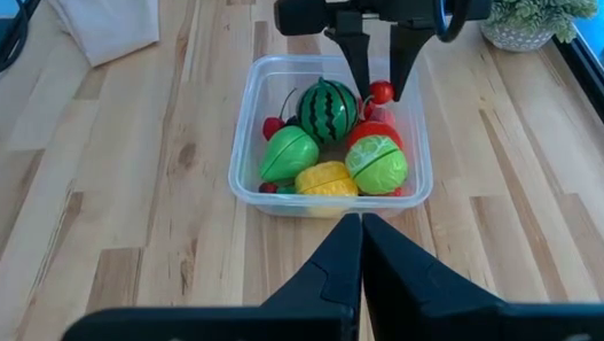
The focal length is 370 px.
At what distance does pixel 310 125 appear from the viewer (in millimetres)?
373

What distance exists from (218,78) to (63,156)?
0.619 ft

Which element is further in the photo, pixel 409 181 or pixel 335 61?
pixel 335 61

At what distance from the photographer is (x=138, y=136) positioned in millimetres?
424

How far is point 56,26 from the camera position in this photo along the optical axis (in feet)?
1.75

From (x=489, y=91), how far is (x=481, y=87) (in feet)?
0.03

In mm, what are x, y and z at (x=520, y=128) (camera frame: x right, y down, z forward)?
(248, -48, 405)

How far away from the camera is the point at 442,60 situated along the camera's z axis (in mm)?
468

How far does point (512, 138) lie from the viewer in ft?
1.30

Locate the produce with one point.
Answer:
[329, 140]

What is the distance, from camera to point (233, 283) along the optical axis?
33.0 cm

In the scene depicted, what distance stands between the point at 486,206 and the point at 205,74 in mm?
359

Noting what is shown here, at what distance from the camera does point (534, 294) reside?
1.016 ft

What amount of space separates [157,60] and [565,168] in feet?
1.63

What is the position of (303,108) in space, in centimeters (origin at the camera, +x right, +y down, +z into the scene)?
(0.2, -6.3, 38.1)

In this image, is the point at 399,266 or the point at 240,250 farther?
the point at 240,250

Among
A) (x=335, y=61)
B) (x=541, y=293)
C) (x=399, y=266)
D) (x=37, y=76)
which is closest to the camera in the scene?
(x=399, y=266)

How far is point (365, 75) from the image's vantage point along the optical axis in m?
0.34
